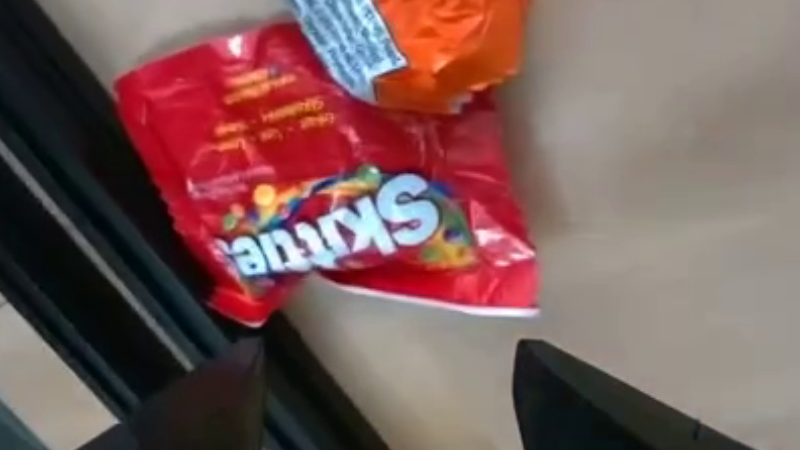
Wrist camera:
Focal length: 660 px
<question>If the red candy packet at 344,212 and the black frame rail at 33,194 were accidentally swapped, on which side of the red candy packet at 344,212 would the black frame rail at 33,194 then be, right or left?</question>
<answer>Right.</answer>
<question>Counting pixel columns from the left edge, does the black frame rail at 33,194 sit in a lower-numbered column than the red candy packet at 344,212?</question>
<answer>Yes.</answer>
